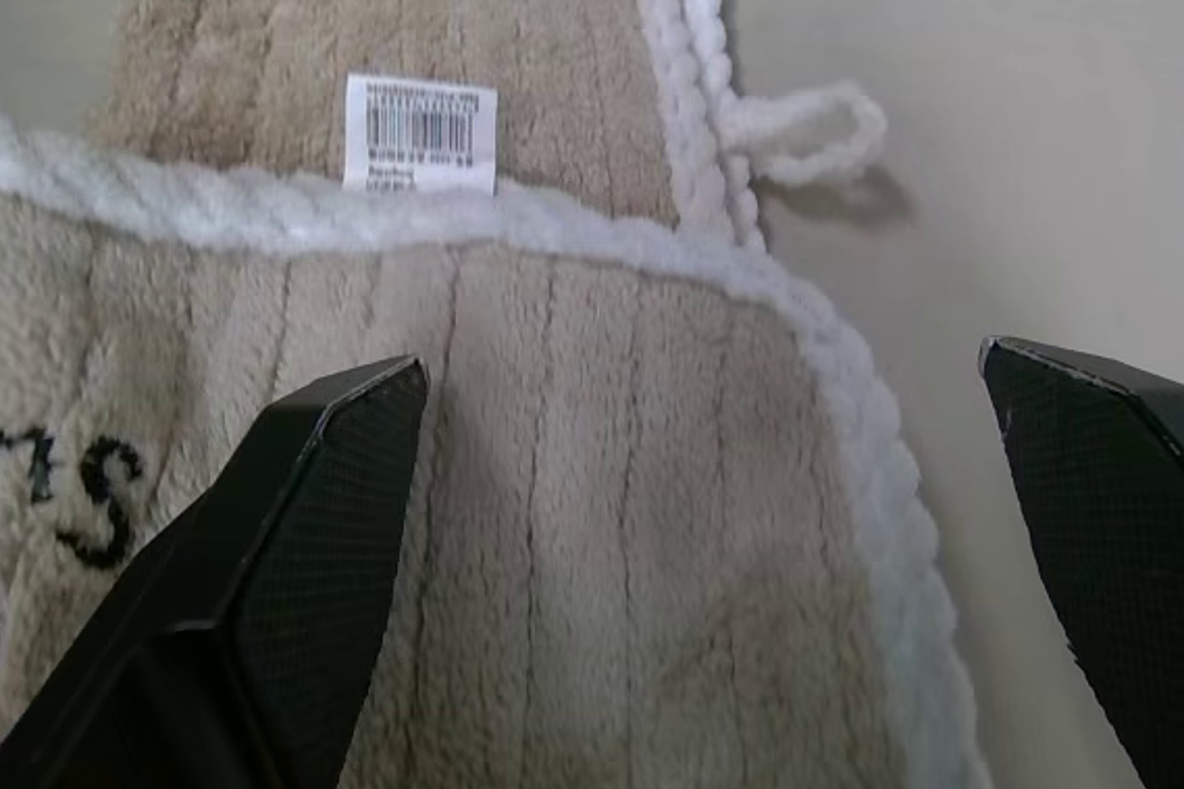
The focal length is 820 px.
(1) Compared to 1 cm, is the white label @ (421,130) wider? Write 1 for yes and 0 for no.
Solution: 1
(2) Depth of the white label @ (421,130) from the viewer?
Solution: It's about 129 mm away.
